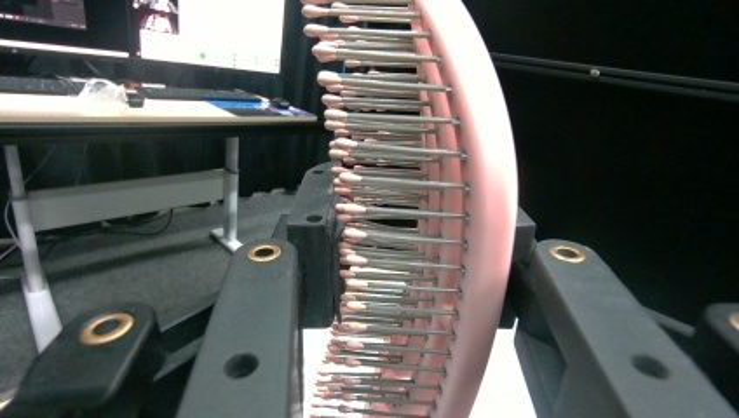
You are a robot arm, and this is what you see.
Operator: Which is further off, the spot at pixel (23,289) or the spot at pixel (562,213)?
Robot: the spot at pixel (23,289)
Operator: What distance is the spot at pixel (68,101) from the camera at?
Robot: 102.0 cm
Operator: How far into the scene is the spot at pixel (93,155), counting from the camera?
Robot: 161.3 cm
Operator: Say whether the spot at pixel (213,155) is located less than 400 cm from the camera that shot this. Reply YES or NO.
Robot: YES
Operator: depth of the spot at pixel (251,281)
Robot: 6.9 cm
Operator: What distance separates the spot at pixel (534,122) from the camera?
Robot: 108.9 cm
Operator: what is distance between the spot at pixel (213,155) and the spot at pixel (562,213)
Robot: 167.2 cm
